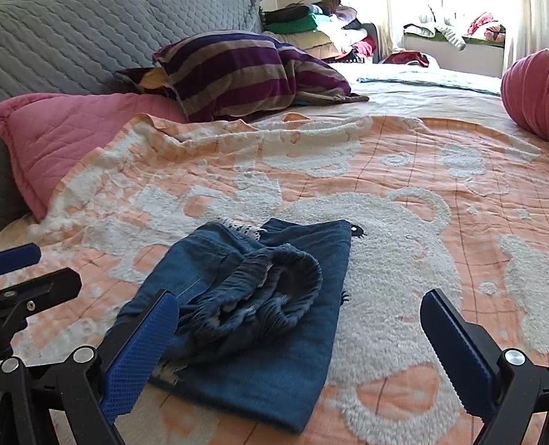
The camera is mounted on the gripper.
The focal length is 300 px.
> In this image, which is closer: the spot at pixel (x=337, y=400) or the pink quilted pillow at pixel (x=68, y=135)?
Pretty sure it's the spot at pixel (x=337, y=400).
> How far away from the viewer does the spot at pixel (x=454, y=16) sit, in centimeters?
Its depth is about 209.5 cm.
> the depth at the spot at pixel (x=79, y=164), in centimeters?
50.1 cm.
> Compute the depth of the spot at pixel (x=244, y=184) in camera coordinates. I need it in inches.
Approximately 19.9 in.
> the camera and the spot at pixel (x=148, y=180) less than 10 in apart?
no
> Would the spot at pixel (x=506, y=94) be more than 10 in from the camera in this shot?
yes
